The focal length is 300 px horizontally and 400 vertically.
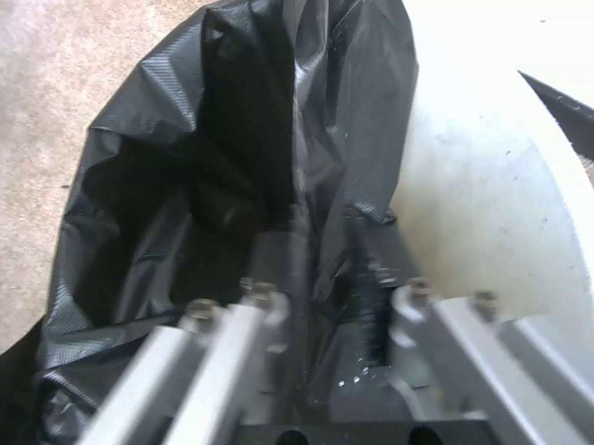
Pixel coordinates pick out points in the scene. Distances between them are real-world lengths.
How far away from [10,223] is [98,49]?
243 millimetres

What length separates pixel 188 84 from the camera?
0.486 ft

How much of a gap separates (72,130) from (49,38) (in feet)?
0.474

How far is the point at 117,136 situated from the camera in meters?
0.138

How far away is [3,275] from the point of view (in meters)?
0.420

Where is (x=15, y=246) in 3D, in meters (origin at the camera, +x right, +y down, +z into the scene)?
(-0.410, 0.027, 0.427)

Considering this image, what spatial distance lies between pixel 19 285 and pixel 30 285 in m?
0.015

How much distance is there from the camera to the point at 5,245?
42.8 cm

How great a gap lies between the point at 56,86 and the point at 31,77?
4.5 cm

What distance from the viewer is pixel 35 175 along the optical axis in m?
0.447

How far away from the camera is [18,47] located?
491 mm

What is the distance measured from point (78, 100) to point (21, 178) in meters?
0.121

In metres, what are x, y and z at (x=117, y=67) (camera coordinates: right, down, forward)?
(-0.294, -0.190, 0.483)

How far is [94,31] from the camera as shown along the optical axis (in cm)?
49.7

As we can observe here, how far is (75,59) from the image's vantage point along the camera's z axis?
486 millimetres

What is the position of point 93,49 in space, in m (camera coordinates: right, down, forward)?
(-0.340, -0.215, 0.490)

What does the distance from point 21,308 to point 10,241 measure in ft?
0.260

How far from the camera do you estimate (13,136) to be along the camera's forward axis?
45.9 centimetres
